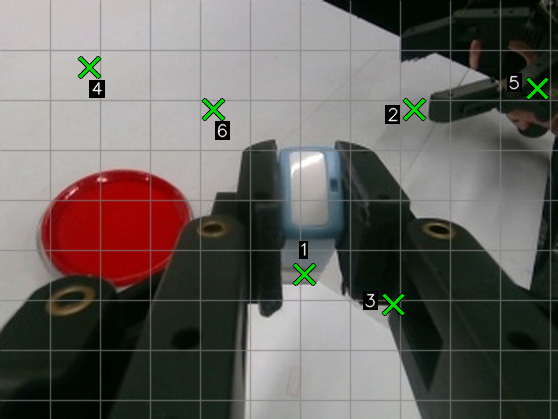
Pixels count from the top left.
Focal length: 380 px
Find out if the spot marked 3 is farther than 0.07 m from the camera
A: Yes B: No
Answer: A
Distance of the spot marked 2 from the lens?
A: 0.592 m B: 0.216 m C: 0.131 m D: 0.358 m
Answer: D
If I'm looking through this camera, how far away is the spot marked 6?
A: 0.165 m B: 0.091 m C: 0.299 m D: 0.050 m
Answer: C
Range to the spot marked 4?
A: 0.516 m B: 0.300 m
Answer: B
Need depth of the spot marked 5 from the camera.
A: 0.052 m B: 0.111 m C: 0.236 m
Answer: C
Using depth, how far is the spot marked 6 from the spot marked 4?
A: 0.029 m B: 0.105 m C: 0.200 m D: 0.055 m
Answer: B
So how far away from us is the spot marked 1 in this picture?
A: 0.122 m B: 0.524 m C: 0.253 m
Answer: A
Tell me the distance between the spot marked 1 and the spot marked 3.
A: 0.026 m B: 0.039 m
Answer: B
